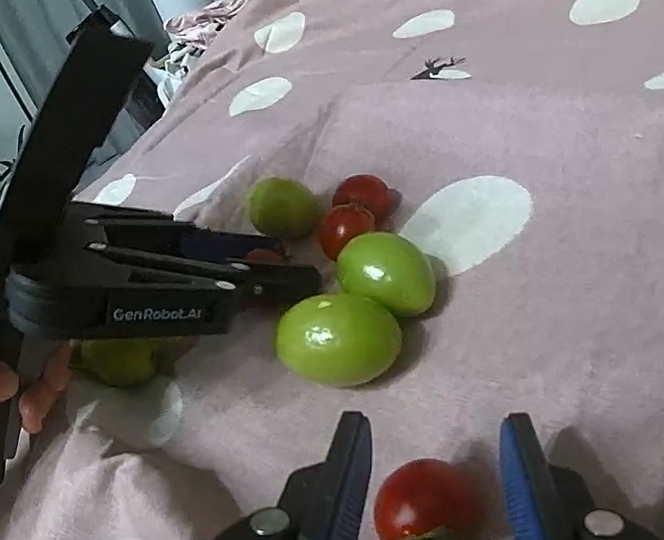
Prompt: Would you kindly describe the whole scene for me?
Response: Several small red and green fruits lie on a pinkish fabric with pale oval spots, which looks like bedding. A black gripper labelled GenRobot.AI reaches in from the left with a person's fingers visible near it, and another pair of jaws points in from the bottom. Some grey curtain-like material and folded fabric can be seen in the upper left background.

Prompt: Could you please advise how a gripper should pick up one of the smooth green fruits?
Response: Grip gently around its sides, without squeezing hard.

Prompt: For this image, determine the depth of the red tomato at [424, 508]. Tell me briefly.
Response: The depth of the red tomato at [424, 508] is 112 millimeters.

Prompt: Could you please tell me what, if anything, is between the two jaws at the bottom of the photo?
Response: A small red tomato.

